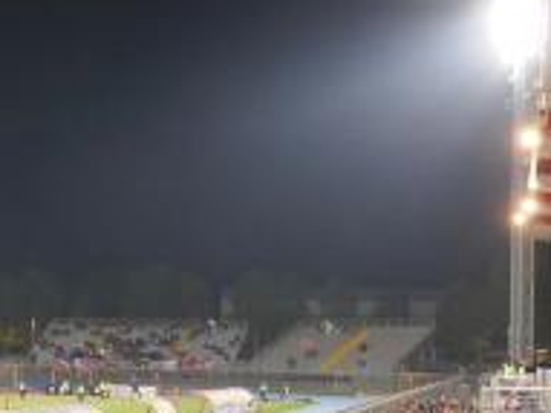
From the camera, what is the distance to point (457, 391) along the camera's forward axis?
202 feet

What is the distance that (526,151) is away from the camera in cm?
3511

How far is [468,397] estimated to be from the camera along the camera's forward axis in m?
57.1

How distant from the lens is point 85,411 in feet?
143

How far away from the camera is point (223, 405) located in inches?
2309

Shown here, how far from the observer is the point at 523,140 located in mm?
31174

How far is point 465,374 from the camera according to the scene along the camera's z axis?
7283 centimetres

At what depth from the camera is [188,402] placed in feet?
247

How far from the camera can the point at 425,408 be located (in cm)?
4601
